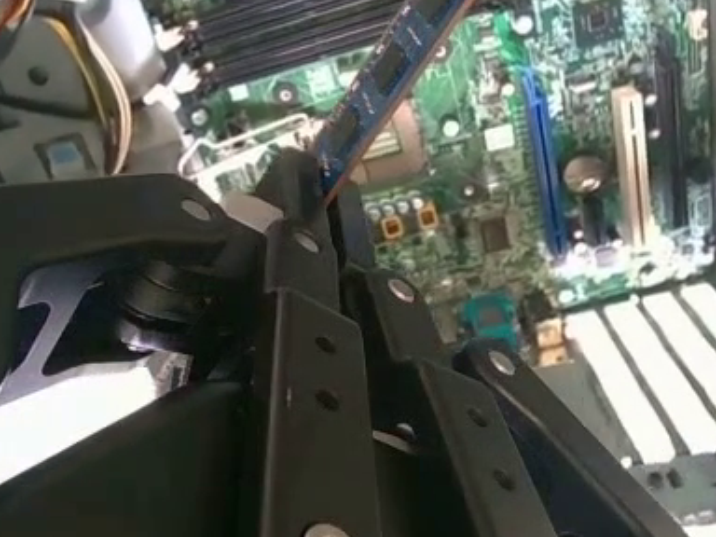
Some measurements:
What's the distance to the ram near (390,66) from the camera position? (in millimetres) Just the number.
141
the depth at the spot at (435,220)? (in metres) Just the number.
0.382
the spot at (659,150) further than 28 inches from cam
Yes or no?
no
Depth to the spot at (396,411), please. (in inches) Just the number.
3.9
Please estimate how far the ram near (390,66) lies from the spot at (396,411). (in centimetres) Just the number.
7.2
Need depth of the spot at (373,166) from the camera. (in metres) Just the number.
0.368
